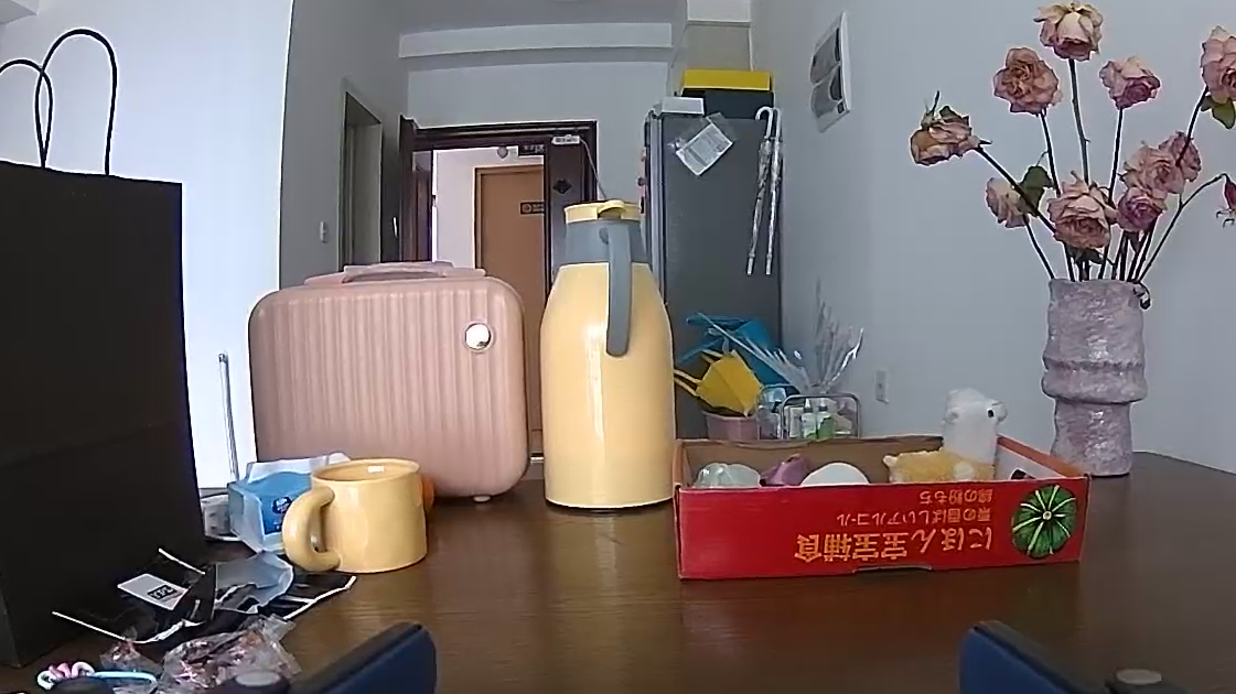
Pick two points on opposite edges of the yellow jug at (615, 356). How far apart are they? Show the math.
Real span: about 13.4 cm
Endpoints: (540, 359), (672, 355)
Apparent span = sqrt((672 - 540)^2 + (359 - 355)^2) = 132 px
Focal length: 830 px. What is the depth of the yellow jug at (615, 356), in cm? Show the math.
Depth = focal length * real span / apparent span = 830 * 13.4 / 132 = 84.3 cm
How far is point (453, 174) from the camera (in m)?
5.052
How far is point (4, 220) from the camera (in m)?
0.374
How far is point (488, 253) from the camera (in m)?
5.196
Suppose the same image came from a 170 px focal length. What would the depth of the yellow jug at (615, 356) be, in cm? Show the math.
Depth = focal length * real span / apparent span = 170 * 13.4 / 132 = 17.3 cm
